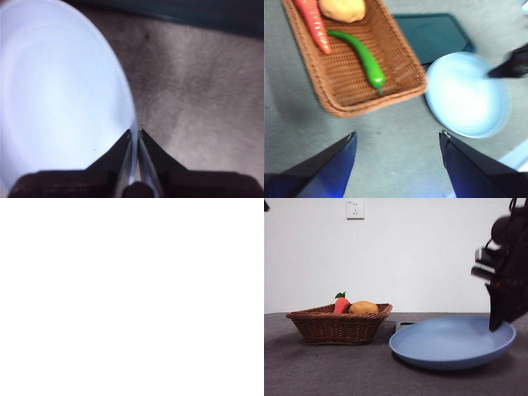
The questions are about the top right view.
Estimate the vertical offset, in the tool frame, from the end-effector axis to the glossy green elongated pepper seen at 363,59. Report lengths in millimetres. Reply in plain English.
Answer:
Roughly 17 millimetres up.
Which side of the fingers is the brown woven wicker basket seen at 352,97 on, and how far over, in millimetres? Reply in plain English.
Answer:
85 millimetres left, approximately.
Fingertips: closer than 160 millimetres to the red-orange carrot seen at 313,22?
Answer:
no
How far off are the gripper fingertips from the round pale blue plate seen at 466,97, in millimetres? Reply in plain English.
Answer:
Something like 375 millimetres.
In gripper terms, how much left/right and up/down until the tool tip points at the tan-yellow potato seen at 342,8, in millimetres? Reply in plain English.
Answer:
Roughly 110 millimetres left and 108 millimetres up.
